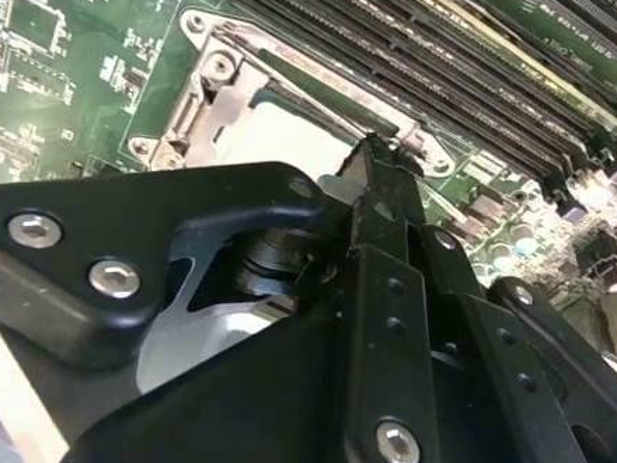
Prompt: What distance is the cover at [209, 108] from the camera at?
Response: ~0.183 m

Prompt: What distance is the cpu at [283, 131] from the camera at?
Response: ~0.183 m

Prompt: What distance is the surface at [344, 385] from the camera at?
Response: ~0.070 m

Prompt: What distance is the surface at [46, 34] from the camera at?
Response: ~0.181 m

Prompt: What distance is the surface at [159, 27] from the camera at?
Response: ~0.173 m

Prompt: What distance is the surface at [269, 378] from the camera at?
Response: ~0.073 m

